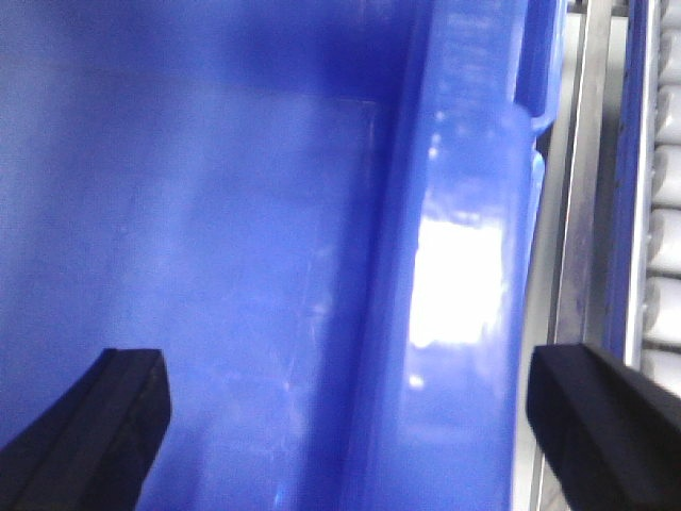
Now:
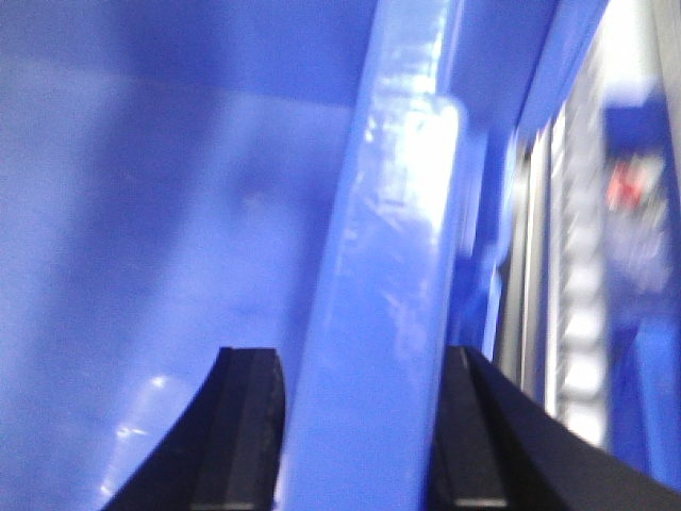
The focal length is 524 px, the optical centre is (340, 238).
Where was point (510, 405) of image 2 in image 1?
on the gripper
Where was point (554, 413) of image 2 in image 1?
[634, 360]
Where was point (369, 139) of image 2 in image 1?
moved
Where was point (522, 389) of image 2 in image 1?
[596, 341]
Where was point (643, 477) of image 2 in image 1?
on the gripper
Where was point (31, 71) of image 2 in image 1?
out of view
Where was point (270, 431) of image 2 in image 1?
on the gripper
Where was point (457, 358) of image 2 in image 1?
on the gripper
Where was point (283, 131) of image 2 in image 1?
out of view
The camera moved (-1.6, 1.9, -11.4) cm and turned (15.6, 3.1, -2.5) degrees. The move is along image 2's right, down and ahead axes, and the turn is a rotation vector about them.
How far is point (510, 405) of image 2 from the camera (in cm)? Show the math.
Same point in image 1: it moves with the camera, so can't triangulate
Depth ≈ 8.7 cm
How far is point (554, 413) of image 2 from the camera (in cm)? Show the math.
Same point in image 1: (634, 360)
Lens distortion: small
Corrected for the turn = (634, 360) rotated by (-15.6, -3.1, 2.5) degrees = (619, 532)
Shift in y = 532 − 413 = 119 px
Pixels from centre = 532 − 238 = 294 px
Depth = (focal length × move down − pixels from centre × move ahead) / shift = (524 × 1.9 − 294 × (-11.4)) / 119 = (995.6 − (-3351.6)) / 119 = 4347.2 / 119 = 36.5 cm
